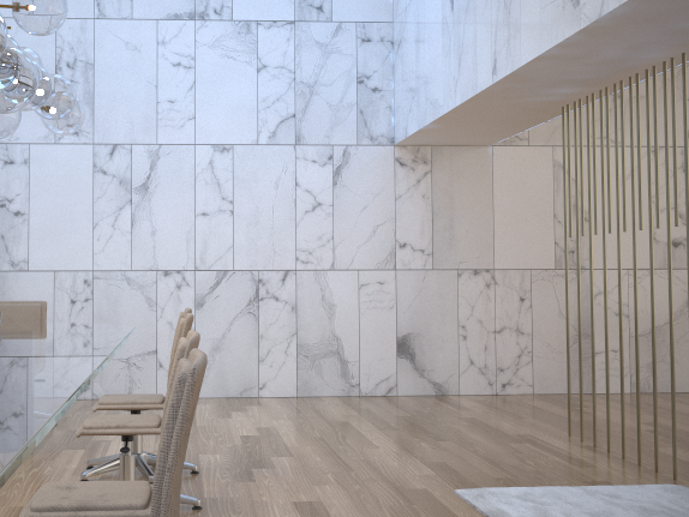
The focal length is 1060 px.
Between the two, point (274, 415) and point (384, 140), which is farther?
point (384, 140)

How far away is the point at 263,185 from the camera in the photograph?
10530 millimetres

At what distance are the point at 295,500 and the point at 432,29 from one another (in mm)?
4809

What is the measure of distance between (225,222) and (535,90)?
12.7 ft

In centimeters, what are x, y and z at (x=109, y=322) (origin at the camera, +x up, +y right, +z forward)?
(-62, -229, 1028)

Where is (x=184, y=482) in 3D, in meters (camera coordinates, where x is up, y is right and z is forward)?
(-1.29, -0.93, 6.14)

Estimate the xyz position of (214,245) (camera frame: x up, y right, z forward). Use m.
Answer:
(0.13, -1.29, 10.44)

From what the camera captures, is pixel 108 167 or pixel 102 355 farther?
pixel 108 167

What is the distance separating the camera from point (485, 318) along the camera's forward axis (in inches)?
427

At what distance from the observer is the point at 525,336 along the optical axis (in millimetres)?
10903

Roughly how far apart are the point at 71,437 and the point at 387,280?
394 cm

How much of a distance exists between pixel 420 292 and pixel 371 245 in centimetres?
68

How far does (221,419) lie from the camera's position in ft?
29.1

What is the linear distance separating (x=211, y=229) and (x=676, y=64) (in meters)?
5.05

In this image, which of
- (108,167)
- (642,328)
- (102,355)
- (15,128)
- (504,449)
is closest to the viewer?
(102,355)

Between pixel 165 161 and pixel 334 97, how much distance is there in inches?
71.3

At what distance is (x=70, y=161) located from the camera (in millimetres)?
10243

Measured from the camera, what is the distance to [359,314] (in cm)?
1066

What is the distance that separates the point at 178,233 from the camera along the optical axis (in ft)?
34.1

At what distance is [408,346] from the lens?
10.7 m

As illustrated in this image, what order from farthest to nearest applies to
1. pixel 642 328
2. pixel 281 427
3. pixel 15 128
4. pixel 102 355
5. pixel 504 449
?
pixel 642 328 → pixel 281 427 → pixel 504 449 → pixel 15 128 → pixel 102 355

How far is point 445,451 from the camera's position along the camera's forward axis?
7.34 metres

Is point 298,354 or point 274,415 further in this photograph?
point 298,354
